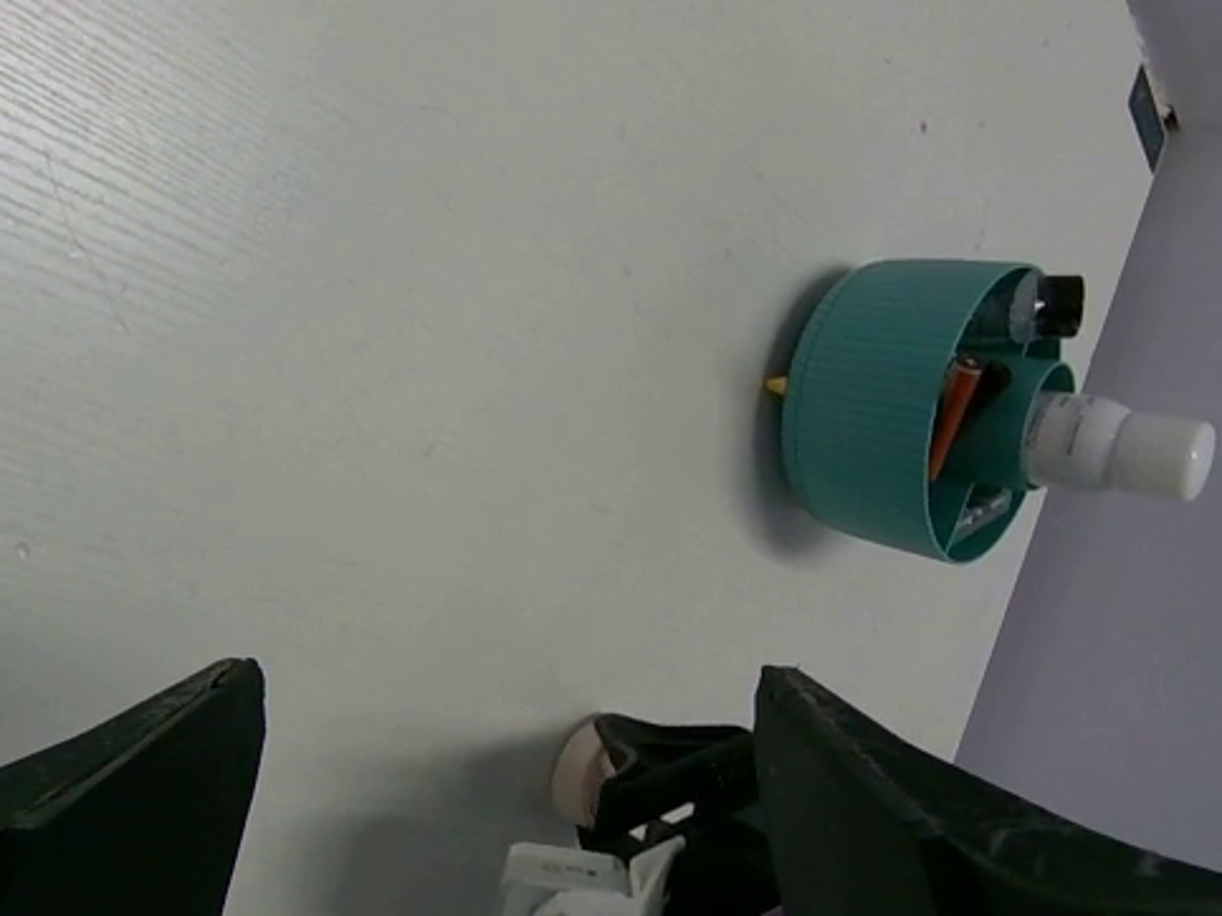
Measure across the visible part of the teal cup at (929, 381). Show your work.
Physical size ≈ 13.9 cm
Edge pixels: (879, 543), (967, 261)
Size in pixels = √((967 − 879)² + (543 − 261)²) = 295 px
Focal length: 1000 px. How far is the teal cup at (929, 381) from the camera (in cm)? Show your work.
Depth = focal length × physical size / size in pixels = 1000 × 13.9 / 295 = 47.1 cm
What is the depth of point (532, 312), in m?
0.386
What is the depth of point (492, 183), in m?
0.357
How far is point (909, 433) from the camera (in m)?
0.445
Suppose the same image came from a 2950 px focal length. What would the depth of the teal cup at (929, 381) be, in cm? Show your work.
Depth = focal length × physical size / size in pixels = 2950 × 13.9 / 295 = 139.0 cm
